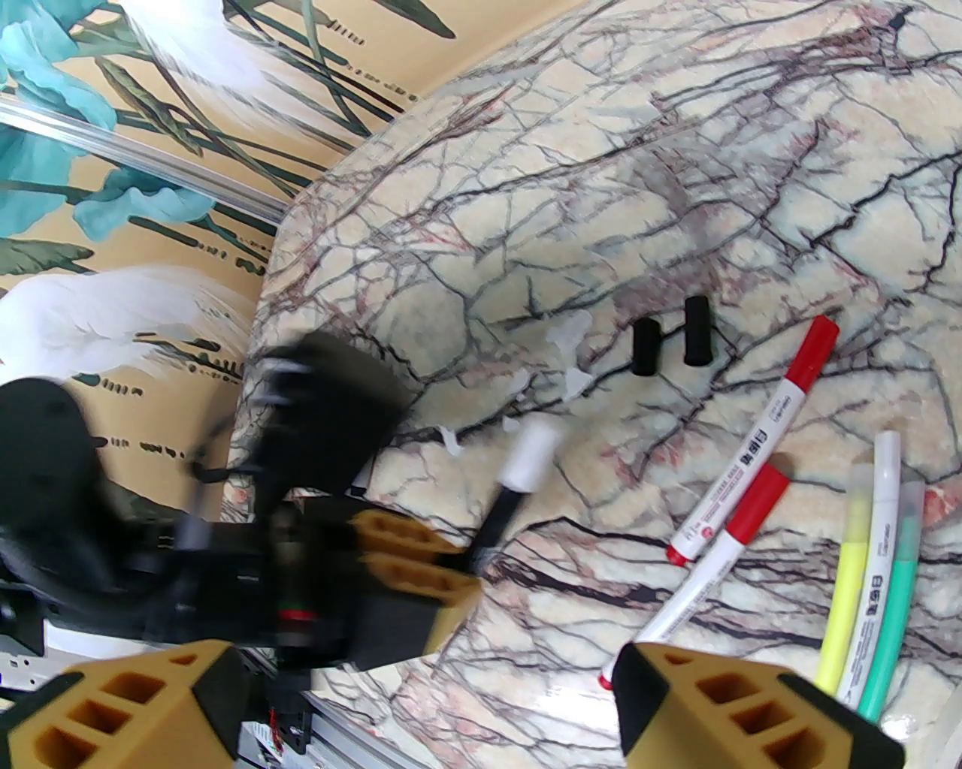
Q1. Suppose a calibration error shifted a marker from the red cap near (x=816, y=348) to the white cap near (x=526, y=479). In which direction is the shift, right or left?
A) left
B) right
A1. A

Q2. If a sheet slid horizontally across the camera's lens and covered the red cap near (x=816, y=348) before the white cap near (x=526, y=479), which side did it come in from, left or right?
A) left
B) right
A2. B

